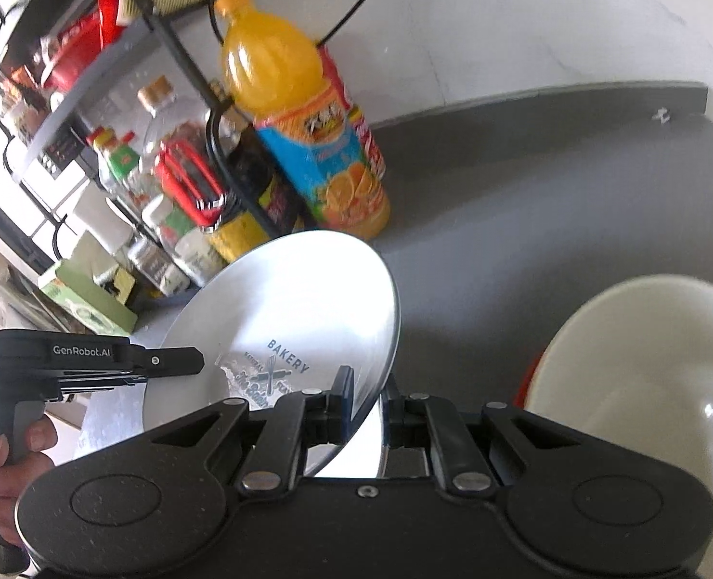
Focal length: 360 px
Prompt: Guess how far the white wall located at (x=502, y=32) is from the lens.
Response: Approx. 319 mm

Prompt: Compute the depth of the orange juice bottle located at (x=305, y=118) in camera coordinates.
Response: Approx. 275 mm

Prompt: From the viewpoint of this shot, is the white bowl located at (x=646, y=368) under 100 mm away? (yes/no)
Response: No

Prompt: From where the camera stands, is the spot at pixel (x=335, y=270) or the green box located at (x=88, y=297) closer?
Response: The spot at pixel (x=335, y=270)

